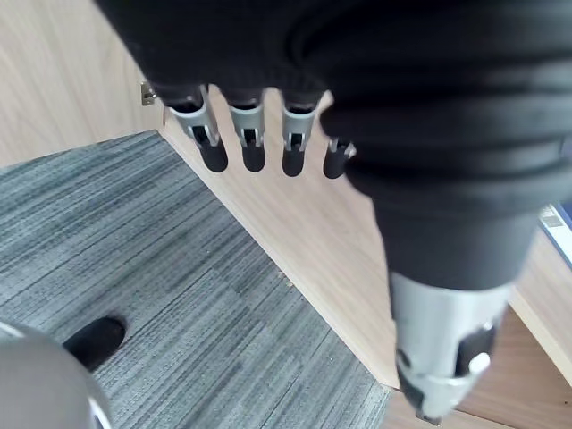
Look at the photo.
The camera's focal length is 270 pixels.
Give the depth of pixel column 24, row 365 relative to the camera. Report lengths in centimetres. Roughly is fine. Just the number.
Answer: 18
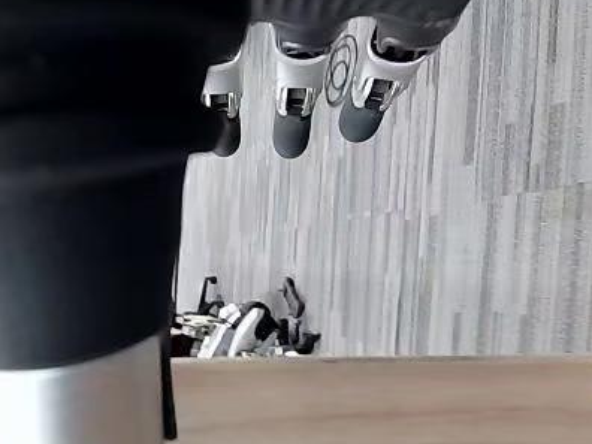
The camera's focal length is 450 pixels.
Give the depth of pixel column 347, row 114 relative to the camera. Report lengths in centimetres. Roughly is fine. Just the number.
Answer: 18
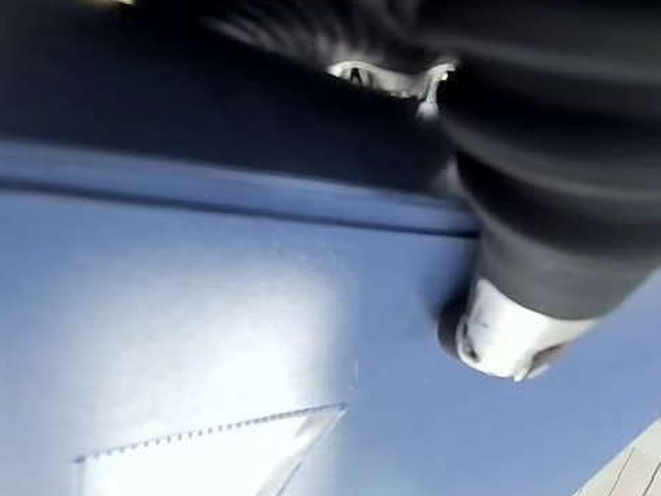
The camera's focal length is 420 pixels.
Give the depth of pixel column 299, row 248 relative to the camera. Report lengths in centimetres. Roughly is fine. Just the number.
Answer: 7
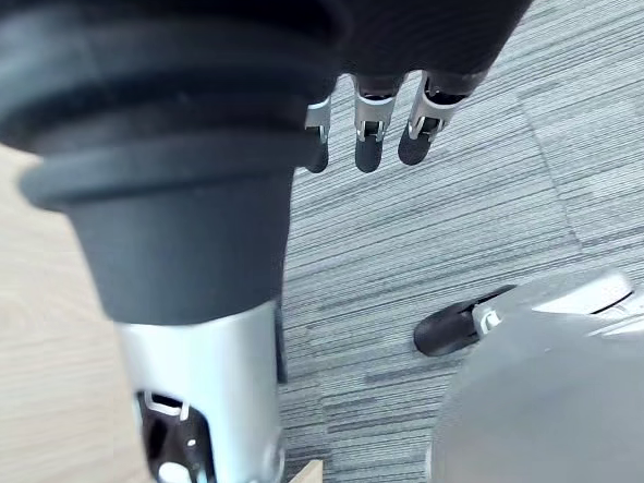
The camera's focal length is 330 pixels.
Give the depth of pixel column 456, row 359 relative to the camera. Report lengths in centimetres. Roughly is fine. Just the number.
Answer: 55
